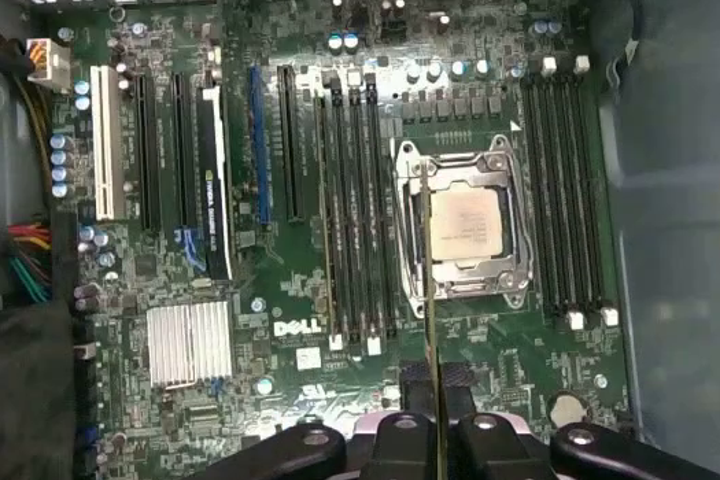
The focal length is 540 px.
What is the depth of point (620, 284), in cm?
32.1
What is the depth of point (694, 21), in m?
0.239
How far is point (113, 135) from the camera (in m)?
0.301
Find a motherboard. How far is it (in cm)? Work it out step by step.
Pixel: (255, 155)
Edges: (78, 248), (604, 175)
Size in pixels = sqrt((604 - 78)**2 + (248 - 175)**2) = 531 px
Real size ~ 30.6 cm
Depth = focal length * real size / size in pixels = 540 * 30.6 / 531 = 31.1 cm
